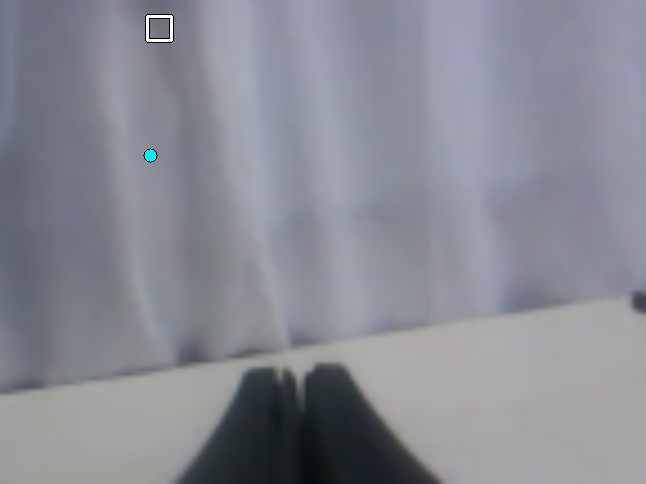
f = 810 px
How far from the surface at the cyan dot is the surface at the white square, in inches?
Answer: 3.7 inches
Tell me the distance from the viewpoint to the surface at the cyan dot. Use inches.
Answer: I'd say 24.1 inches.
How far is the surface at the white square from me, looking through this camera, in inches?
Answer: I'd say 22.9 inches.
